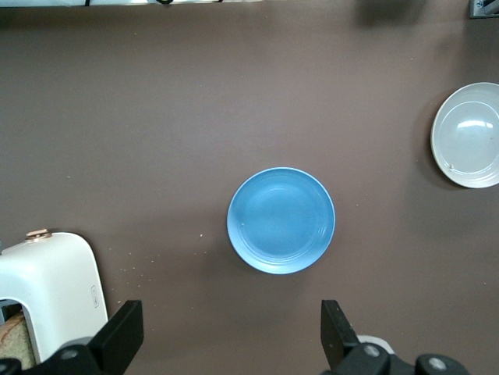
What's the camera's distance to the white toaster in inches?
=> 16.4
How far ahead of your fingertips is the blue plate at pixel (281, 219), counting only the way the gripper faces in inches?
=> 15.8
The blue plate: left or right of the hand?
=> right
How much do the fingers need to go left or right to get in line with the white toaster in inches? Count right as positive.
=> -10.7
